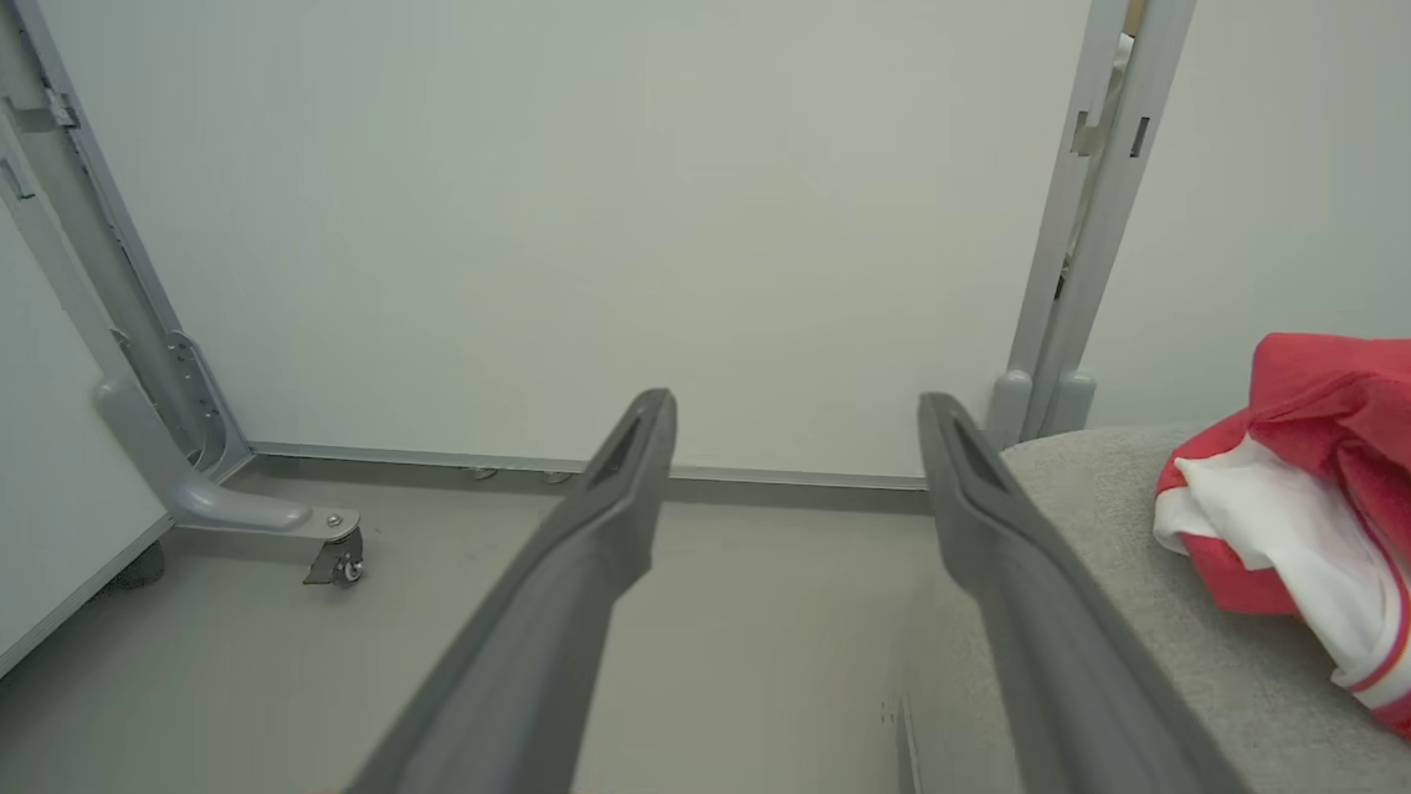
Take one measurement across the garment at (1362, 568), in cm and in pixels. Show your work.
Physical span ≈ 13.9 cm
Edge pixels: (1362, 341), (1362, 702)
Apparent span = 702 - 341 = 361 px
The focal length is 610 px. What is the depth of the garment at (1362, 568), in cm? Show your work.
Depth = focal length × physical span / apparent span = 610 × 13.9 / 361 = 23.5 cm
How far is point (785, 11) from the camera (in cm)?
51.4
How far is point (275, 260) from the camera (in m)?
0.651
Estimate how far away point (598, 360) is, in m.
0.688
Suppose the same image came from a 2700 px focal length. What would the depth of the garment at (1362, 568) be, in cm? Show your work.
Depth = focal length × physical span / apparent span = 2700 × 13.9 / 361 = 104.0 cm
